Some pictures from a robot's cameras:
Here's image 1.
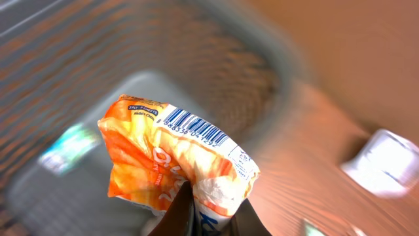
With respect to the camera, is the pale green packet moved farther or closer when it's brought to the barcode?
Closer.

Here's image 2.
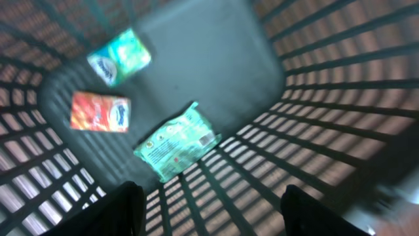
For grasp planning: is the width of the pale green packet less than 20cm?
Yes.

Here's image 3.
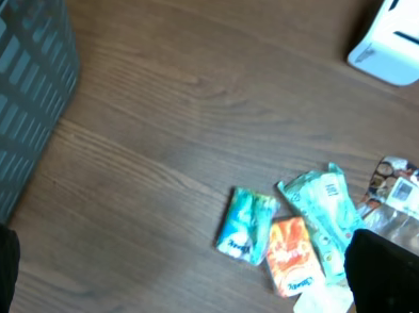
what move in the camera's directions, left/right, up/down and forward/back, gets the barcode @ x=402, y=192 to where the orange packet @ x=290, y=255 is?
Left 13.9cm, down 6.6cm and back 2.3cm.

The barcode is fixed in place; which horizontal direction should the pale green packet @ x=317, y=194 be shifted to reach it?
Right.

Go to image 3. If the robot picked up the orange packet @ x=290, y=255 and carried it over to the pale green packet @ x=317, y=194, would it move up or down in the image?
Up.

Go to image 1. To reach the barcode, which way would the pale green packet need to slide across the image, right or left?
Right.

